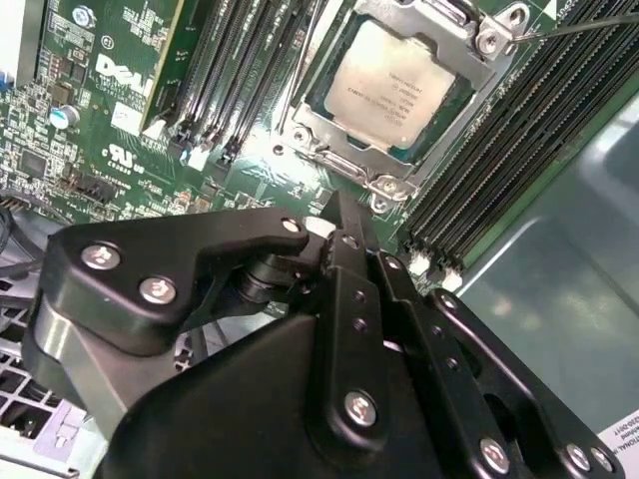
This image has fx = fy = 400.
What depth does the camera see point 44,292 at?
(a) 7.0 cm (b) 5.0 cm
a
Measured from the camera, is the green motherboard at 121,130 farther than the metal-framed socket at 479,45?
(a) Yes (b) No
a
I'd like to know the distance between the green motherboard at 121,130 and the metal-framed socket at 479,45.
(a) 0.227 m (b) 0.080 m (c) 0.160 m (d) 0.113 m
c
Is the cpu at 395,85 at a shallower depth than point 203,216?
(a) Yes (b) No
b
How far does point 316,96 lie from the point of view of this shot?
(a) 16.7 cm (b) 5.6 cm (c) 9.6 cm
a
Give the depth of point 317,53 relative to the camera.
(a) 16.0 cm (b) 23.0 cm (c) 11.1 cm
a
